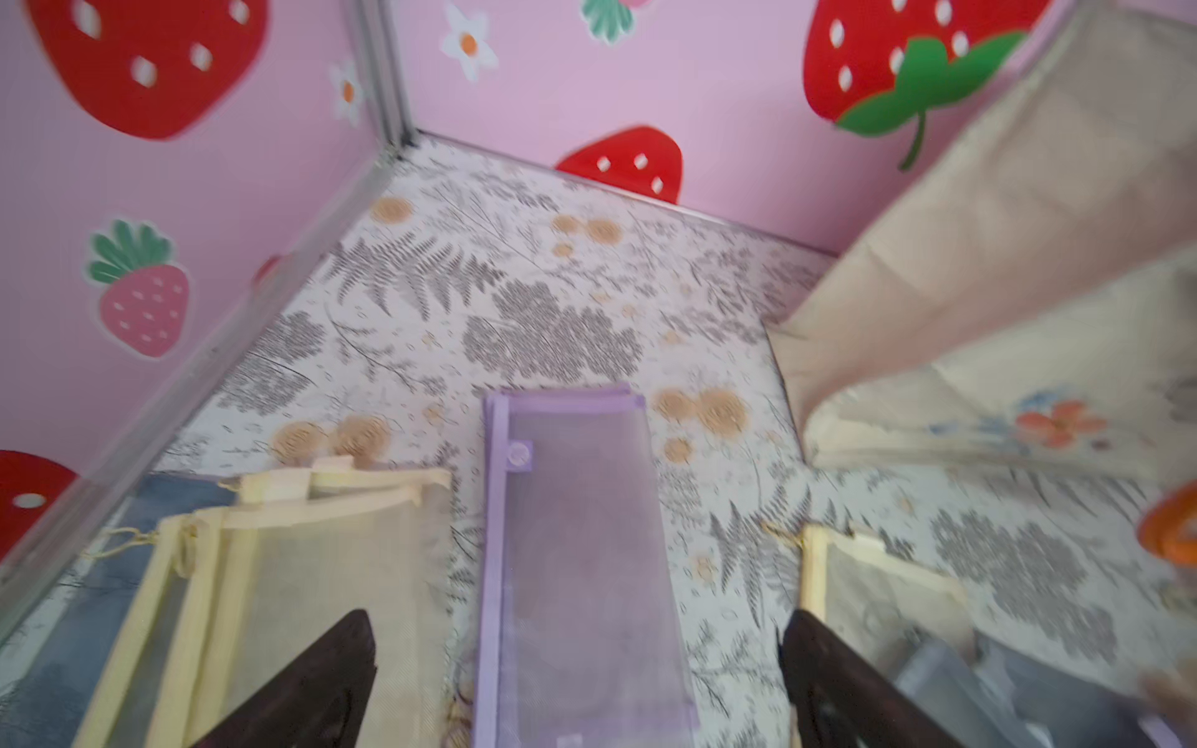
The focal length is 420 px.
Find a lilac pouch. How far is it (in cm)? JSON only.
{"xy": [583, 674], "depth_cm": 23.9}
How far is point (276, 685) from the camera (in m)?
0.070
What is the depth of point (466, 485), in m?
0.287
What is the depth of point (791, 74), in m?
0.368
